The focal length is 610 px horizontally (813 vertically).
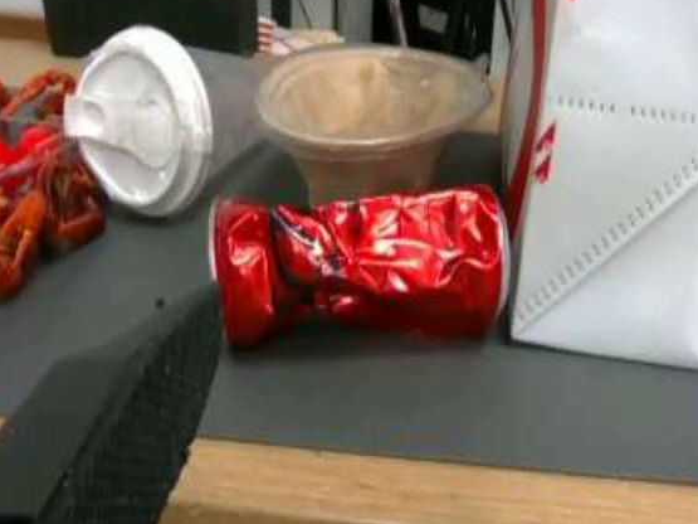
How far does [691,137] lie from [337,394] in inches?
7.19

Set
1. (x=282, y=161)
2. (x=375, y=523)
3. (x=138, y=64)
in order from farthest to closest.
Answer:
(x=282, y=161)
(x=138, y=64)
(x=375, y=523)

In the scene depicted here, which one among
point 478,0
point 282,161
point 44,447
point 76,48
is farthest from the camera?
point 478,0

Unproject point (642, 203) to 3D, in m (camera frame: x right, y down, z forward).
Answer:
(0.137, -0.021, 0.272)

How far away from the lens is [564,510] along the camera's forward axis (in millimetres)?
222

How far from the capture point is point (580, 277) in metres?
0.287

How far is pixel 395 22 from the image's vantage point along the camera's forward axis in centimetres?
253.3

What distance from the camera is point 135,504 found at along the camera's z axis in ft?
0.297

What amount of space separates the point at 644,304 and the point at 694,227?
0.036m

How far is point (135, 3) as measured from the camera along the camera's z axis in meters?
0.760

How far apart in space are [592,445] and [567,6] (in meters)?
0.140

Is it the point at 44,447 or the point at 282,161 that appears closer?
the point at 44,447

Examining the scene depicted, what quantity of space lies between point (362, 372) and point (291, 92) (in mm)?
203

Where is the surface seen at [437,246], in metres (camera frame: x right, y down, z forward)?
(0.042, -0.005, 0.287)

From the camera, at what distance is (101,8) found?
2.514 feet

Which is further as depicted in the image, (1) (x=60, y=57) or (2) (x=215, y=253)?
(1) (x=60, y=57)

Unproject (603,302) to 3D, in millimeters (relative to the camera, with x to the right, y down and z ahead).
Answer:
(125, 15, 288)

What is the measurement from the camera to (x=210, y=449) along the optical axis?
0.256 meters

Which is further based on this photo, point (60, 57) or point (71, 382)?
point (60, 57)

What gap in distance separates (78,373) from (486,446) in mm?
189

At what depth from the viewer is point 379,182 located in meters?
0.362

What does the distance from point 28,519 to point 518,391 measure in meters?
0.238

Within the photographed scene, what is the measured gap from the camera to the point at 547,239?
0.285 m
